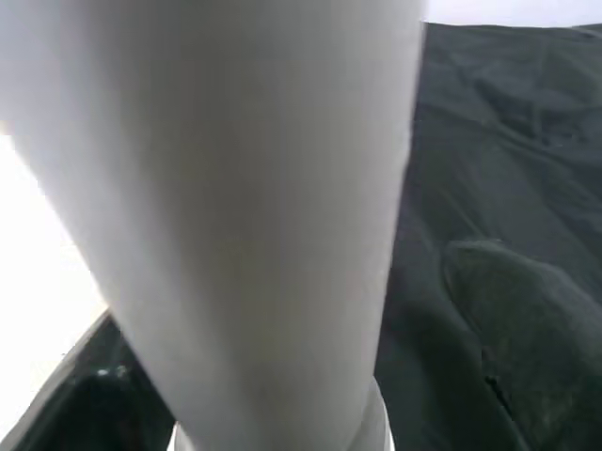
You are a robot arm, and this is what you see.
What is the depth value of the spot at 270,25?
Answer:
About 80 mm from the camera.
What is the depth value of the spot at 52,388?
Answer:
About 73 mm from the camera.
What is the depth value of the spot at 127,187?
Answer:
About 88 mm from the camera.
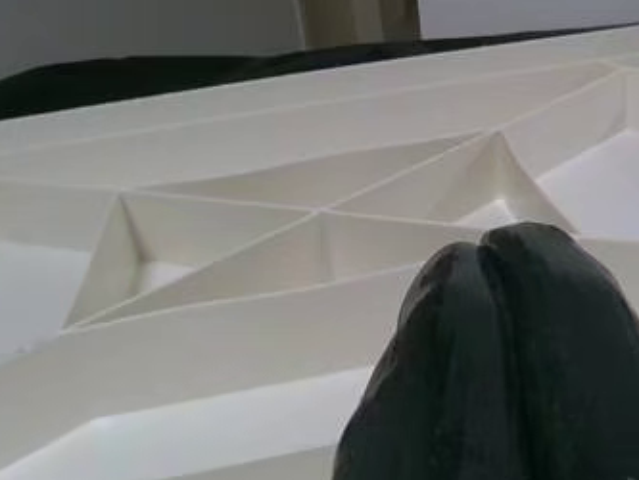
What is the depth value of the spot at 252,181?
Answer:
About 333 mm from the camera.
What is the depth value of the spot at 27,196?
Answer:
About 349 mm from the camera.
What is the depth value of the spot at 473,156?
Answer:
About 316 mm from the camera.
